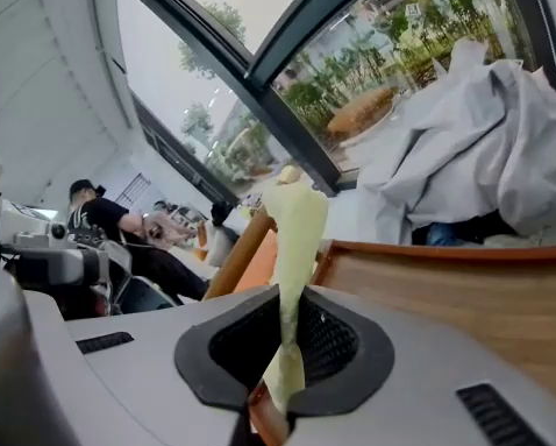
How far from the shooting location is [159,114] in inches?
57.85

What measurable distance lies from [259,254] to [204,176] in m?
1.786

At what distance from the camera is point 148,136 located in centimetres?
206.1

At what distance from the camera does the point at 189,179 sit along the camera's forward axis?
2.782 meters

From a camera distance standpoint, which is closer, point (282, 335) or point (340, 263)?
point (282, 335)

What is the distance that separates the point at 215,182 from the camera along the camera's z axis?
2.147m

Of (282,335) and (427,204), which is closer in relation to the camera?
(282,335)

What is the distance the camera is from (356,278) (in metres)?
0.221

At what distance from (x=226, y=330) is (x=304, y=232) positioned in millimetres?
58

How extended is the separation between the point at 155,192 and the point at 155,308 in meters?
3.027

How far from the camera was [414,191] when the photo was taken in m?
0.358

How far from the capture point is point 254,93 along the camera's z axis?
1.975ft

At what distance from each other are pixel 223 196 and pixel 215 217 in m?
0.345

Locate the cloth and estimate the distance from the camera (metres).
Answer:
(294,234), 0.092 metres

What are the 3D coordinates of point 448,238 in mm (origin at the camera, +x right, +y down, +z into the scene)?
(400, 48, 313)

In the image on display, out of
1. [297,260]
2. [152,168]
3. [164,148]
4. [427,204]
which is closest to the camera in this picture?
[297,260]

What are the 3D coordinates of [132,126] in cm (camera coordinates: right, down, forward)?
(-231.3, -141.9, 206.2)

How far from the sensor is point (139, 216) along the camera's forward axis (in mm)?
985
